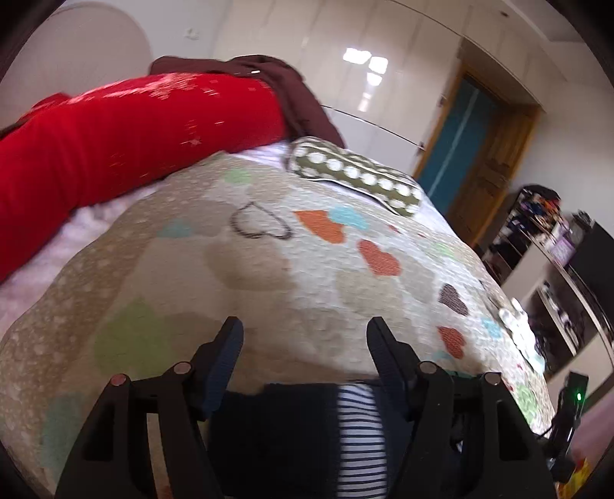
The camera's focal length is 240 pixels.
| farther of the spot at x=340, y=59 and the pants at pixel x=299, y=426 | the spot at x=340, y=59 |
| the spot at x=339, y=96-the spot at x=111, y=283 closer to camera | the spot at x=111, y=283 |
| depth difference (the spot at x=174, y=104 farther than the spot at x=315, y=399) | 0.173 m |
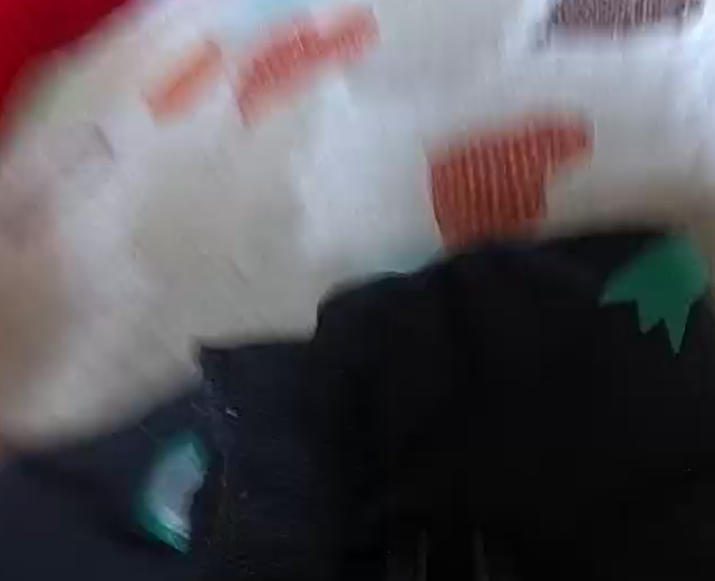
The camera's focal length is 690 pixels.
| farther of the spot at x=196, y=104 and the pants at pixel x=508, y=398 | the spot at x=196, y=104 |
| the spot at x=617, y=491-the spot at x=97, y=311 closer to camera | the spot at x=617, y=491 |
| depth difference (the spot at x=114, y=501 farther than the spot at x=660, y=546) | 0.079 m |
